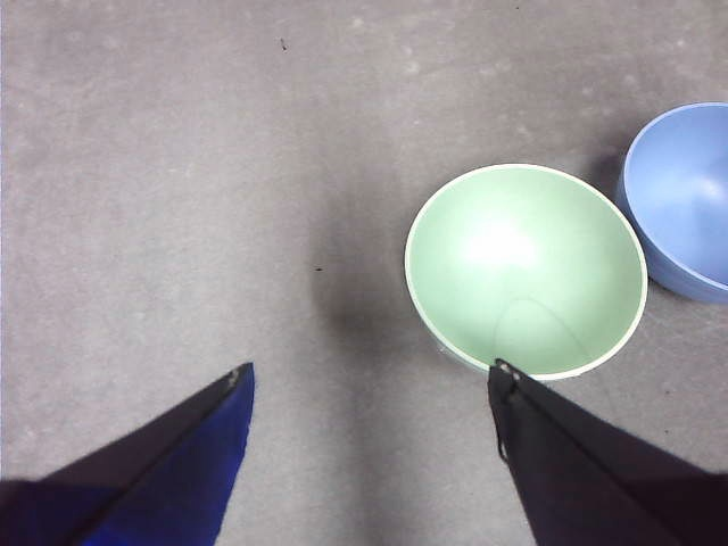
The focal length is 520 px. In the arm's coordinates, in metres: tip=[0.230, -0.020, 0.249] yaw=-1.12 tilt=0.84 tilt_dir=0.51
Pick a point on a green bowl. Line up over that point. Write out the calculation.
Green bowl: at (527, 267)
Going straight down, the gripper lands at: (396, 480)
Error right in the image ≈ 0.105 m
Error up in the image ≈ 0.150 m
Image right, in the arm's axes = (cos(yaw), sin(yaw)) = (cos(-1.12), sin(-1.12)) = (0.436, -0.900)
Image up, in the arm's axes = (-sin(yaw), cos(yaw)) = (0.900, 0.436)
Move = error right × image right + error up × image up = 0.105 × (0.436, -0.900) + 0.150 × (0.900, 0.436) = (0.181, -0.029) m
Target = tip + move = (0.230, -0.020) + (0.181, -0.029) = (0.411, -0.049) m
Length of the move = √(0.181² + (-0.029)²) = 0.183 m
Lined up to begin with (within 0.02 m)? 0.183 ≥ 0.02, so no
